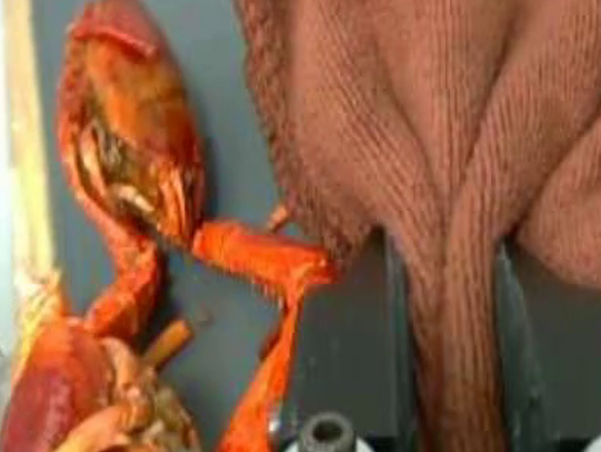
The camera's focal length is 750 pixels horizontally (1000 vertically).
From the camera, how far is the surface at column 273, row 113? No need to be exact.
15 cm.
What distance separates the surface at column 484, row 223 from the camera? No need to be exact.
12 cm.
How much farther than the surface at column 546, row 258 is the surface at column 192, row 48 from the camera? No need to be exact.
8 cm.
